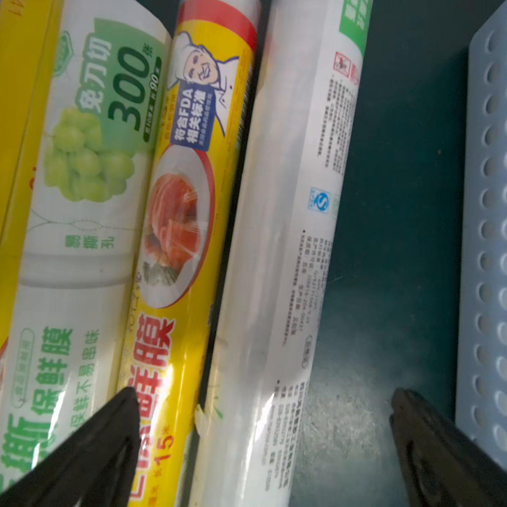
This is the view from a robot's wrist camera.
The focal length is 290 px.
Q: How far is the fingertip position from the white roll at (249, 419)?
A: 0.031 metres
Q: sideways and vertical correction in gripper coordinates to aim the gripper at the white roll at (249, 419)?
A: left: 0.008 metres and down: 0.027 metres
